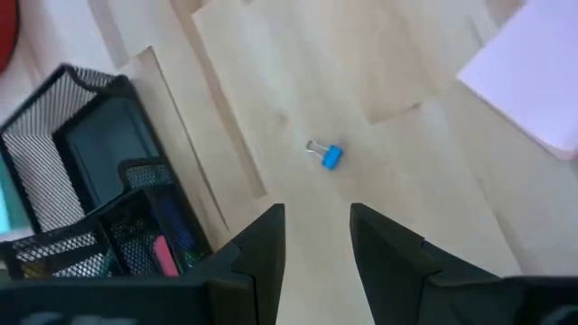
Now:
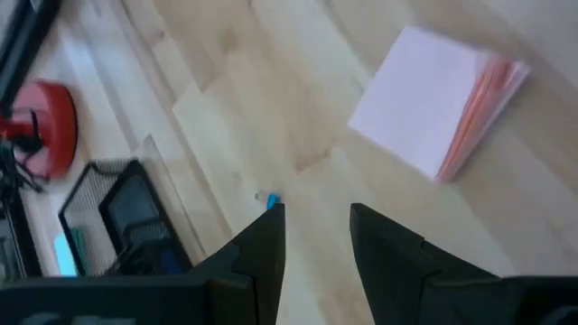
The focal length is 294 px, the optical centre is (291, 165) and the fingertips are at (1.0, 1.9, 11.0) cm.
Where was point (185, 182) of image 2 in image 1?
[200, 116]
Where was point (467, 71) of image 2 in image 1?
out of view
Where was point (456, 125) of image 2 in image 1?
out of view
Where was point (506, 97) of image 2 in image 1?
out of view
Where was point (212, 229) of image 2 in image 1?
[234, 178]
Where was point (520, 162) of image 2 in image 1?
out of view
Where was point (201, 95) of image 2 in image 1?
[242, 6]
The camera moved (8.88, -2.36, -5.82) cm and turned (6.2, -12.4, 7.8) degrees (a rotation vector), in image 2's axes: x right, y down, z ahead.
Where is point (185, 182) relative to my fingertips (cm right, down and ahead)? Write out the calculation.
Same point in image 1: (200, 116)
Lens distortion: small
Corrected for the turn = (200, 116) rotated by (-6.2, 12.4, -7.8) degrees = (263, 158)
Shift in x = 263 - 185 = 78 px
Pixels from centre = 263 - 291 = -28 px
Depth = (focal length * move right - pixels from centre * move ahead) / shift = (294 * 8.88 - (-28) * (-5.82)) / 78 = (2610.72 - 162.96) / 78 = 2447.76 / 78 = 31.4 cm
Right of the camera = (x - centre x) * depth / focal length = (185 - 291) * 31.4 / 294 = -11.3 cm
Down from the camera = (y - centre y) * depth / focal length = (182 - 165) * 31.4 / 294 = 1.8 cm
From the fingertips = (right, down, depth) - fingertips = (-11.3, 1.8, 31.4) - (1.0, 1.9, 11.0) = (-12.3, -0.1, 20.4) cm
Between the fingers? no
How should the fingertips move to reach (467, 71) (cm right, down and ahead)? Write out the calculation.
Same point in image 1: out of view, so can't triangulate
Depth: about 17.2 cm
Right of the camera = (x - centre x) * depth / focal length = (467 - 291) * 17.2 / 294 = 10.3 cm
Down from the camera = (y - centre y) * depth / focal length = (71 - 165) * 17.2 / 294 = -5.5 cm
From the fingertips = (right, down, depth) - fingertips = (10.3, -5.5, 17.2) - (1.0, 1.9, 11.0) = (9.3, -7.4, 6.2) cm
Between the fingers? no
